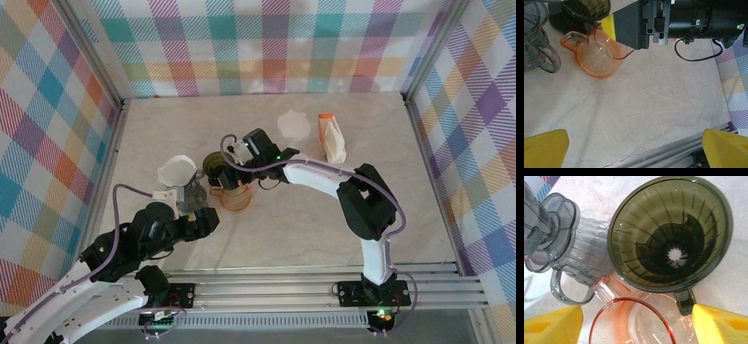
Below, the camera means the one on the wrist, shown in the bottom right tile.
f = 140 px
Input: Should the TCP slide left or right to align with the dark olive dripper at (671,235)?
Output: For alignment with the dark olive dripper at (671,235), the direction of travel is right.
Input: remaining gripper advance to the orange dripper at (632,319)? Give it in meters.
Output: Moving straight along its axis, the tool tip reaches the level of the orange dripper at (632,319) after 0.069 meters.
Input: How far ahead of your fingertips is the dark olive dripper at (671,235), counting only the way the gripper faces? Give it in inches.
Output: Looking down the gripper's axis, the fingertips are behind the dark olive dripper at (671,235) by 3.9 inches.
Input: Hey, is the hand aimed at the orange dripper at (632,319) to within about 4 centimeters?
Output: no
